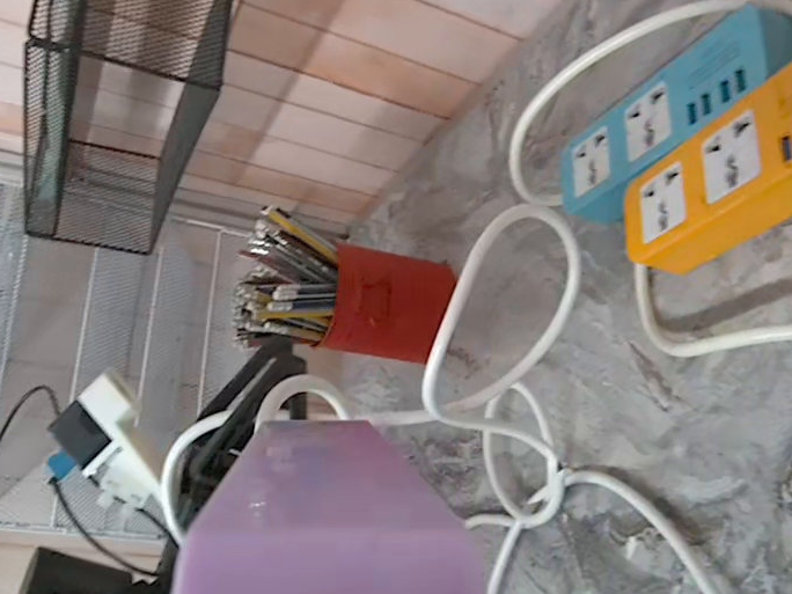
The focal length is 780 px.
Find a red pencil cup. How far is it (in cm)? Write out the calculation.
Pixel: (391, 291)
Edge pixels: (337, 296), (441, 317)
Size in pixels = √((441 − 337)² + (317 − 296)²) = 106 px
Actual size ≈ 9.5 cm
Depth = focal length × actual size / size in pixels = 780 × 9.5 / 106 = 69.9 cm
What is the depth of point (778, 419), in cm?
37.7
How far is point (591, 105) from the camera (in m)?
0.561
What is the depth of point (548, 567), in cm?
53.1
